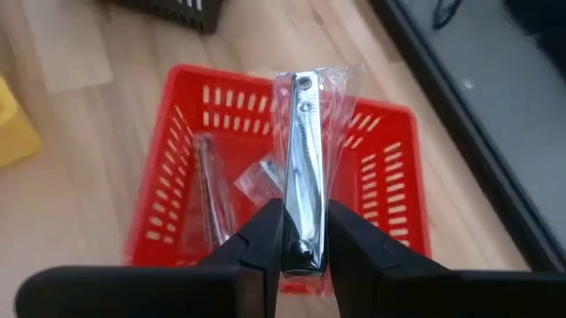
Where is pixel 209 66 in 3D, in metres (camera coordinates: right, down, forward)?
(-0.057, -0.075, 0.228)

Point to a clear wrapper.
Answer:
[301, 150]

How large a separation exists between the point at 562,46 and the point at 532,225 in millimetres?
2157

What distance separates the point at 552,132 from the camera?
1.512 m

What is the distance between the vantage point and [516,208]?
22.9 centimetres

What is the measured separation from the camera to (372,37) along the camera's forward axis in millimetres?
279

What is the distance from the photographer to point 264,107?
184mm

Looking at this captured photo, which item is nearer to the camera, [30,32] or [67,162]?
[67,162]

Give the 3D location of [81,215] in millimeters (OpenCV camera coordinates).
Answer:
(-122, 34, 174)

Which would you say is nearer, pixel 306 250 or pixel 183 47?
pixel 306 250

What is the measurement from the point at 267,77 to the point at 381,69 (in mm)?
111

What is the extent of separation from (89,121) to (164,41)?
0.277 ft

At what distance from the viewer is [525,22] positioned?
174.1 centimetres

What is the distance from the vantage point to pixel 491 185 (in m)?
0.240

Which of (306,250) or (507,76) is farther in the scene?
(507,76)

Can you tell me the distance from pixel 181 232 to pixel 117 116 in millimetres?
94

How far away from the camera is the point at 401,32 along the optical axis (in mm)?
271

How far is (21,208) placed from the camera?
16.9cm

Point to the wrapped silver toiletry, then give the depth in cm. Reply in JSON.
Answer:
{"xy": [301, 250], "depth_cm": 9.2}
